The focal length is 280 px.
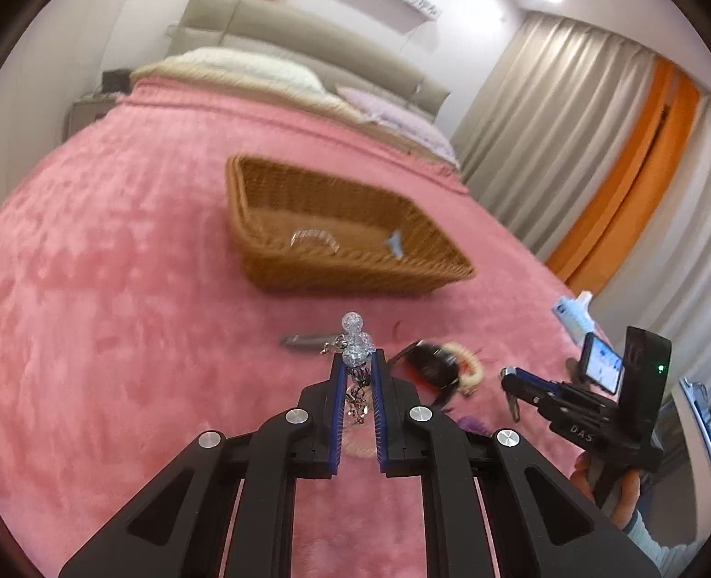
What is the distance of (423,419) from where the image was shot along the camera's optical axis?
0.07 m

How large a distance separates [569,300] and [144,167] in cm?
94.6

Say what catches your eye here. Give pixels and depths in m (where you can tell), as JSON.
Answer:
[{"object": "clear crystal bead bracelet", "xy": [354, 339]}, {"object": "wicker basket", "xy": [278, 272], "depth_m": 0.218}]

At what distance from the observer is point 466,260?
34.3 cm

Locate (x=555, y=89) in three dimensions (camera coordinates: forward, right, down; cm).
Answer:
(130.4, 148.8, -150.3)

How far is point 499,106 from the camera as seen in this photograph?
1.77 meters

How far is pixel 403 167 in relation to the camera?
3.589 feet

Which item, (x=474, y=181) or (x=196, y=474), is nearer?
(x=196, y=474)

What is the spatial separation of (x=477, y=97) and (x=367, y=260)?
2.64 meters

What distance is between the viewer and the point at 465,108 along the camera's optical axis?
2.02 meters

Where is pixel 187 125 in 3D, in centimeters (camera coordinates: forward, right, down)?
(48.3, -38.6, -37.3)

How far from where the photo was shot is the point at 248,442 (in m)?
0.07

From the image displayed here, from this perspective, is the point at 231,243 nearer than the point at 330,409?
No

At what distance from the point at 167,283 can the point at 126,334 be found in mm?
60

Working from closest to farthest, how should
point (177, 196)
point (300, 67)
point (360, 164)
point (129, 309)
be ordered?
point (129, 309) → point (177, 196) → point (360, 164) → point (300, 67)

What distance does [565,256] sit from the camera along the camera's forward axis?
4.799ft

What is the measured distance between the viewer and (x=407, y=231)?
41.9cm

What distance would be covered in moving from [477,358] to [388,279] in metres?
0.14
